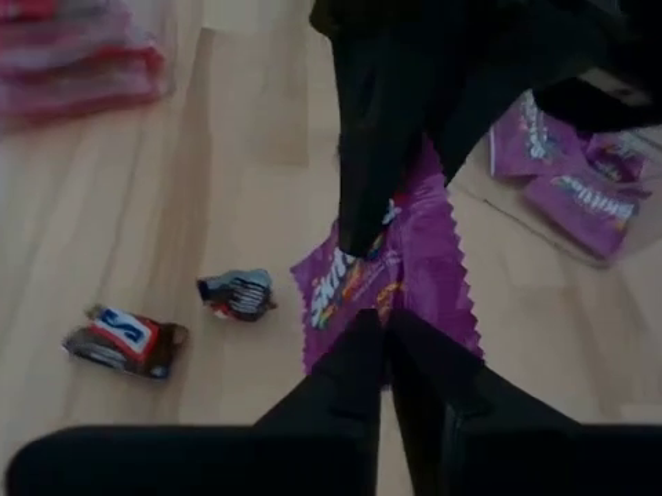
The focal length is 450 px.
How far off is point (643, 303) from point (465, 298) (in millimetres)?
278

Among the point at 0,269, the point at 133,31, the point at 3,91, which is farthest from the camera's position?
the point at 133,31

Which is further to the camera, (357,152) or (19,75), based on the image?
(19,75)

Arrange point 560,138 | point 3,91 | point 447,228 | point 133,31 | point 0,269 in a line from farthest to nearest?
point 560,138 > point 133,31 > point 3,91 > point 0,269 > point 447,228

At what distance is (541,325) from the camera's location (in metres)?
0.283

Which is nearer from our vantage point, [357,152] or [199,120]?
[357,152]

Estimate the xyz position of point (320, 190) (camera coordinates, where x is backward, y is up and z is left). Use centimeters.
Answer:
(-30.9, 3.9, 0.7)

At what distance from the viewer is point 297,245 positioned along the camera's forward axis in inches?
11.05

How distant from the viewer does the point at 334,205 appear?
30.4cm

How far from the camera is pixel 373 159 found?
0.118 meters

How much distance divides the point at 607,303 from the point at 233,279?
0.253 meters

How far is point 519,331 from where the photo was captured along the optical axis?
0.278 metres

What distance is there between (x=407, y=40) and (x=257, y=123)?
0.237 meters

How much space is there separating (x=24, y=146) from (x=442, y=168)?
11.09 inches

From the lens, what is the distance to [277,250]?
0.277 m

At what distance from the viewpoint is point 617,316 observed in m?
0.299

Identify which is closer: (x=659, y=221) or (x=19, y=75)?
(x=19, y=75)

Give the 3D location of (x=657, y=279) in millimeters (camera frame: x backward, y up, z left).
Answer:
(-325, -23, -242)

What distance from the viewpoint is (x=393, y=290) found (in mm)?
114

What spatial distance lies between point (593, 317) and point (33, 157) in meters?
0.377

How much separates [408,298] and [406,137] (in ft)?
0.140

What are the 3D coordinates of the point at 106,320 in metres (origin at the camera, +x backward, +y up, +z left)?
(-0.217, -0.035, 0.109)

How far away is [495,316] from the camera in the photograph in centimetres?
28.0
